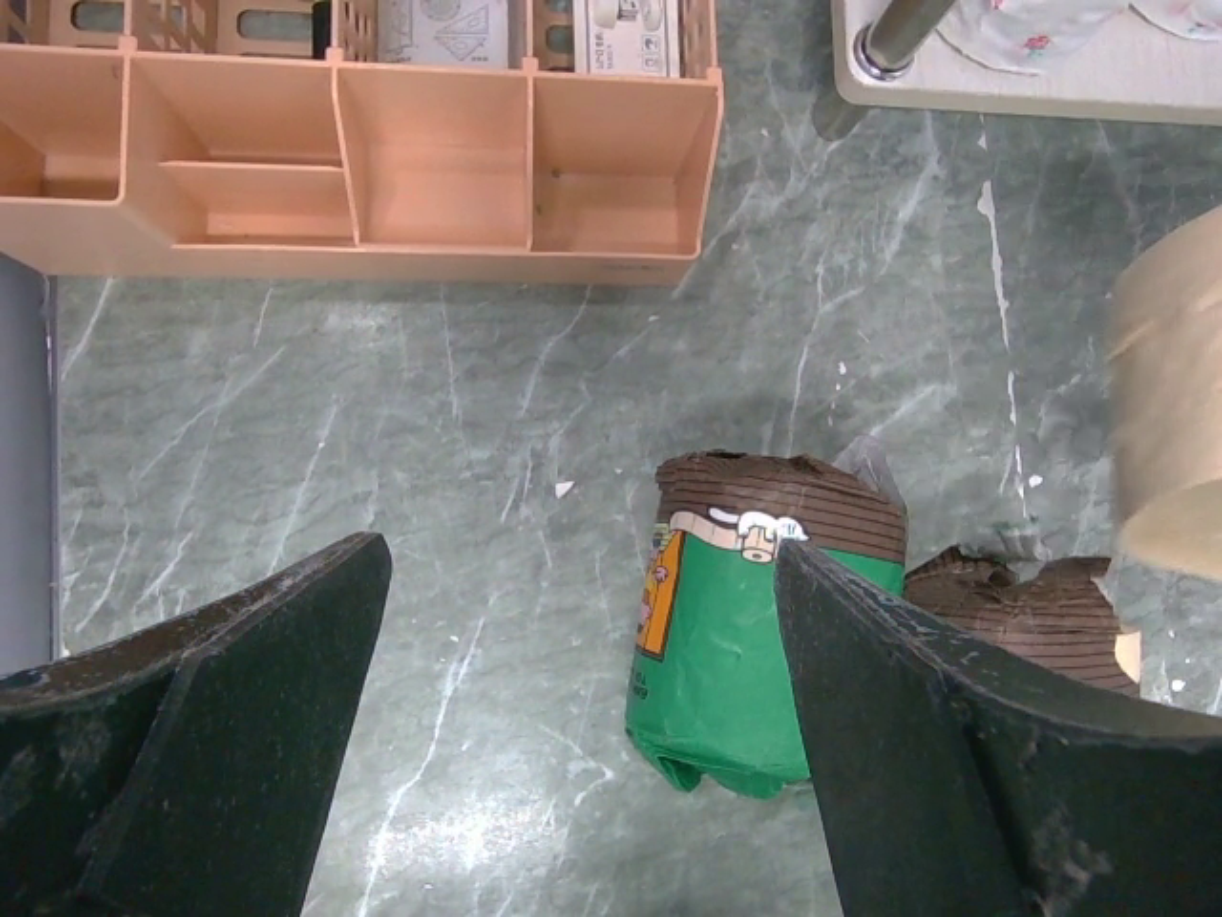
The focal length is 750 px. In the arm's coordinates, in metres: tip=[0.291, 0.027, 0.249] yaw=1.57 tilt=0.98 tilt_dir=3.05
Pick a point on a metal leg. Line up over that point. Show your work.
Metal leg: at (884, 48)
Spot straight below the gripper: (558, 550)
Offset right in the picture ≈ 0.146 m
Offset up in the picture ≈ 0.233 m
Picture right, in the arm's axes = (cos(yaw), sin(yaw)) = (cos(1.57), sin(1.57)) = (0.001, 1.000)
Picture up, in the arm's axes = (-sin(yaw), cos(yaw)) = (-1.000, 0.001)
Move = offset right * picture right + offset up * picture up = 0.146 * (0.001, 1.000) + 0.233 * (-1.000, 0.001) = (-0.233, 0.146) m
New position = tip + move = (0.291, 0.027) + (-0.233, 0.146) = (0.058, 0.173) m
Length of the move = sqrt((-0.233)^2 + 0.146^2) = 0.275 m
Lined up to begin with (within 0.02 m)? 0.275 >= 0.02, so no
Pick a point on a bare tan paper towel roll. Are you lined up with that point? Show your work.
Bare tan paper towel roll: at (1169, 295)
Spot straight below the gripper: (558, 550)
Offset right in the picture ≈ 0.217 m
Offset up in the picture ≈ 0.094 m
Picture right, in the arm's axes = (cos(yaw), sin(yaw)) = (cos(1.57), sin(1.57)) = (0.001, 1.000)
Picture up, in the arm's axes = (-sin(yaw), cos(yaw)) = (-1.000, 0.001)
Move = offset right * picture right + offset up * picture up = 0.217 * (0.001, 1.000) + 0.094 * (-1.000, 0.001) = (-0.094, 0.217) m
New position = tip + move = (0.291, 0.027) + (-0.094, 0.217) = (0.197, 0.244) m
Length of the move = sqrt((-0.094)^2 + 0.217^2) = 0.236 m
Lined up (within 0.02 m)? 0.236 >= 0.02, so no
